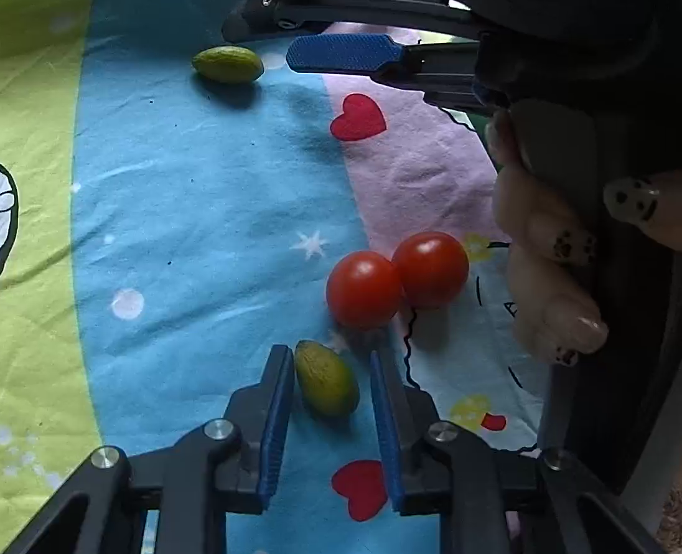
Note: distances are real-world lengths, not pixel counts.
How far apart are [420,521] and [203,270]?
128 millimetres

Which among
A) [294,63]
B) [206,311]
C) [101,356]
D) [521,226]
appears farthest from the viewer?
[294,63]

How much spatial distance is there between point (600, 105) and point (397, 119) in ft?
0.395

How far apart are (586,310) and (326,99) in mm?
146

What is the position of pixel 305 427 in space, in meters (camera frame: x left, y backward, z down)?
(0.012, -0.124, 0.052)

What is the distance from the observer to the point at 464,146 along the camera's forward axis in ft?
0.557

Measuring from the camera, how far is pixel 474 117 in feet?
0.573

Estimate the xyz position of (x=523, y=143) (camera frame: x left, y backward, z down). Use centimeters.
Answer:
(-4.4, -8.0, -3.2)

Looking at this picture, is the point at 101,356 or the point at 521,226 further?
the point at 101,356

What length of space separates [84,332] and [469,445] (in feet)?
0.380

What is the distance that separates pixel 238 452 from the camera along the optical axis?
3.00 inches

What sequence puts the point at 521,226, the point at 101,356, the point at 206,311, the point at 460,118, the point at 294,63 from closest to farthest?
the point at 521,226
the point at 101,356
the point at 206,311
the point at 294,63
the point at 460,118

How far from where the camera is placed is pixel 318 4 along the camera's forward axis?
84 millimetres

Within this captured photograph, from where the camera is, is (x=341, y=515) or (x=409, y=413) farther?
(x=341, y=515)

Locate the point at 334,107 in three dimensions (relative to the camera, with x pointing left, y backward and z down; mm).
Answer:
(3, -167, -79)

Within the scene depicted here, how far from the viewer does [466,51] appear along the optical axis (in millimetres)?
116

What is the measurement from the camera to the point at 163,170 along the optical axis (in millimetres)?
131

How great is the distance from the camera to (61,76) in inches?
4.50

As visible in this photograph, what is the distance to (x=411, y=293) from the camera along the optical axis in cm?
14.4

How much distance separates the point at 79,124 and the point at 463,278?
0.551 ft

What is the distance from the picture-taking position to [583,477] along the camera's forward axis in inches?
2.46

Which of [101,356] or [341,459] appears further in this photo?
[341,459]

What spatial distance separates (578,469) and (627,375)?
0.077ft
